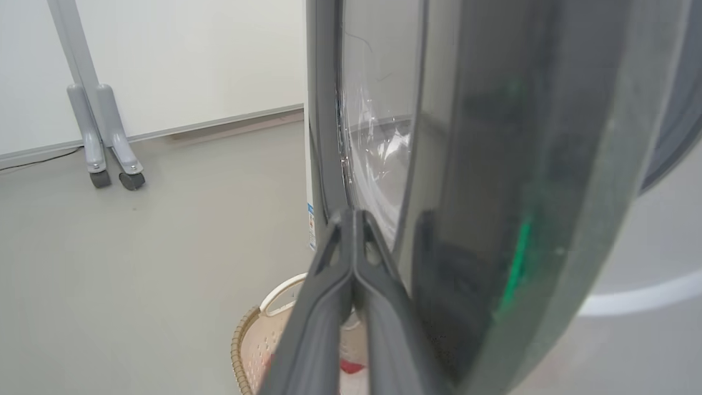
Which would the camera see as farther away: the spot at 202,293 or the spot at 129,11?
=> the spot at 129,11
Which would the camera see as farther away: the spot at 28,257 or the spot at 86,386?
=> the spot at 28,257
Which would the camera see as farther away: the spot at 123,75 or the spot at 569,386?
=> the spot at 123,75
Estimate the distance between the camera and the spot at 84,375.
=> roughly 18.1 inches
